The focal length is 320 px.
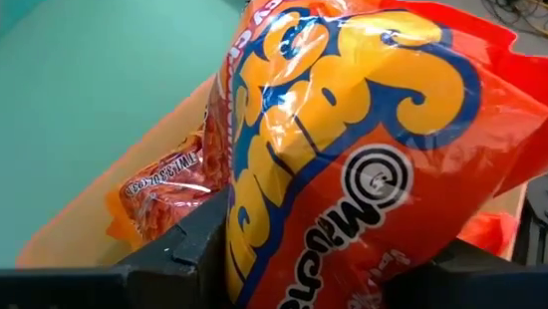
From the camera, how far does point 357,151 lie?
0.059m

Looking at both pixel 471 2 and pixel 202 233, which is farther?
pixel 471 2

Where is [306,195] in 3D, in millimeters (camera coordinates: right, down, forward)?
(6, 8, 62)

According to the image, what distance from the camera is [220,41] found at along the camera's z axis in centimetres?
25.7

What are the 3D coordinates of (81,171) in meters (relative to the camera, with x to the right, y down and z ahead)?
(-0.115, 0.010, 0.190)

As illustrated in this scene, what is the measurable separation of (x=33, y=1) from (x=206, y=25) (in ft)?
0.400

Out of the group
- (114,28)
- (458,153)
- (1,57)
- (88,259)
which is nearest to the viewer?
(458,153)

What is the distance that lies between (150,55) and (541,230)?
32.6cm

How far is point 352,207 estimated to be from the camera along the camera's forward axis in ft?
0.199

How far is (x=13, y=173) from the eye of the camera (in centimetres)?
17.9

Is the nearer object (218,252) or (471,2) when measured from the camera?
(218,252)

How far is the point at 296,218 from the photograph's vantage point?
0.210ft

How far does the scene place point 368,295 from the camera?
0.068m

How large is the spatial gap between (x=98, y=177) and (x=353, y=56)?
0.587 ft

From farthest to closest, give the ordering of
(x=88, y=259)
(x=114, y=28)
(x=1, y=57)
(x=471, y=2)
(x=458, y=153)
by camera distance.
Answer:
(x=471, y=2) → (x=114, y=28) → (x=1, y=57) → (x=88, y=259) → (x=458, y=153)

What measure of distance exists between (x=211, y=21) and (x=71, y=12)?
10.3 centimetres

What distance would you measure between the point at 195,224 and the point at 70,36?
0.219 meters

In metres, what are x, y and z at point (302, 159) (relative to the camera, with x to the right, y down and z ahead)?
(0.005, 0.001, 0.061)

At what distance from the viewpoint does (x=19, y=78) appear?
0.663 ft

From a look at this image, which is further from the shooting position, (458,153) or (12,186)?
(12,186)

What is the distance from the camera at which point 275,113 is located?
66 mm

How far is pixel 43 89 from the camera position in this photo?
203mm

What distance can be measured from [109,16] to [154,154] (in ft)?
0.393
